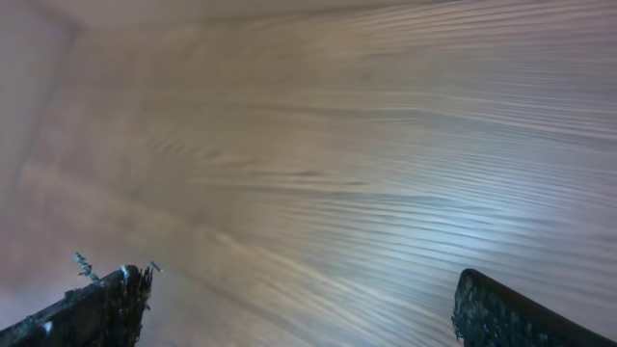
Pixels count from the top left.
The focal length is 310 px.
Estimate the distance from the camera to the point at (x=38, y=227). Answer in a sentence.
From the viewpoint of this photo, the point at (x=38, y=227) is 71.4 cm away.

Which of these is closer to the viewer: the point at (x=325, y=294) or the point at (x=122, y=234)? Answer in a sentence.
When the point at (x=325, y=294) and the point at (x=122, y=234) are compared by distance to the camera, the closer is the point at (x=325, y=294).

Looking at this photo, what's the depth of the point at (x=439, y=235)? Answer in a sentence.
The photo places the point at (x=439, y=235) at a depth of 34.1 cm.

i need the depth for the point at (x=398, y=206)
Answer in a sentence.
The range from the camera to the point at (x=398, y=206) is 36.9 cm.

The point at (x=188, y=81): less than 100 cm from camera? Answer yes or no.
Yes.

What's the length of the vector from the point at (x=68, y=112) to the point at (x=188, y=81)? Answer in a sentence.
The actual distance between the point at (x=68, y=112) and the point at (x=188, y=81) is close to 41.8 cm.

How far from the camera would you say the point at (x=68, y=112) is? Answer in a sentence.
The camera sees the point at (x=68, y=112) at a depth of 78.5 cm.

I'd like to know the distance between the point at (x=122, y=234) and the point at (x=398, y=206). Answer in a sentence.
The Euclidean distance from the point at (x=122, y=234) to the point at (x=398, y=206) measures 49.8 cm.

